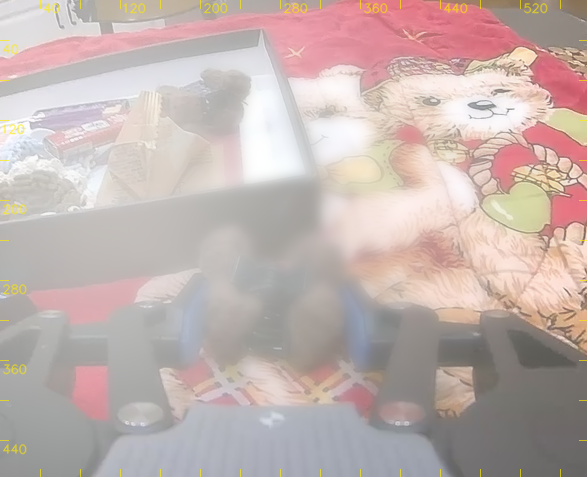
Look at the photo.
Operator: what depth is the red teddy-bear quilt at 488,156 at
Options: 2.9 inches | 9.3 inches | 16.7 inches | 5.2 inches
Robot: 9.3 inches
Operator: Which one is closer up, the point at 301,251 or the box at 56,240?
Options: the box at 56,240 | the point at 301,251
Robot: the point at 301,251
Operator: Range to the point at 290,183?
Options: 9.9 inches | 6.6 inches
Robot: 6.6 inches
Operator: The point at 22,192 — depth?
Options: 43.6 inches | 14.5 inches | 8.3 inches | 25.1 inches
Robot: 8.3 inches
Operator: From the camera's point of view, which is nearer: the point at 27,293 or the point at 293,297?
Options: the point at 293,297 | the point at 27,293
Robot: the point at 293,297
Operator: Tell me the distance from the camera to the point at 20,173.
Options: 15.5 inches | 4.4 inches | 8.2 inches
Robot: 8.2 inches
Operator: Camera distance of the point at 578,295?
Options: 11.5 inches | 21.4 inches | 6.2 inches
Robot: 6.2 inches
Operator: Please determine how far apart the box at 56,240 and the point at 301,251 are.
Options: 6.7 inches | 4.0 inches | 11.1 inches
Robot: 4.0 inches
